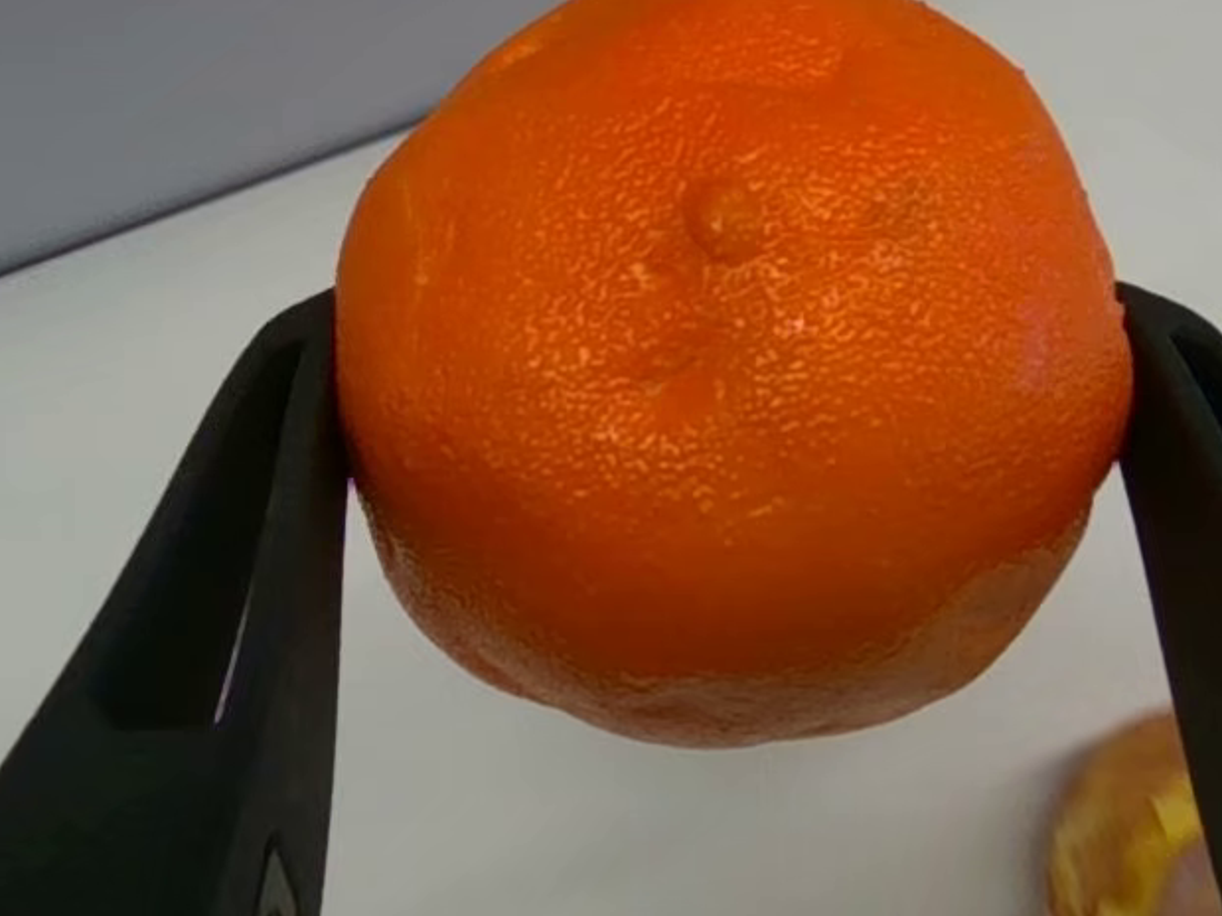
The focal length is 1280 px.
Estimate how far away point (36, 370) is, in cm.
30.1
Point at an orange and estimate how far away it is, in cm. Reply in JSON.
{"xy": [739, 354], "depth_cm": 8.6}
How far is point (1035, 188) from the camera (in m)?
0.096
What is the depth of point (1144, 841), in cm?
22.2
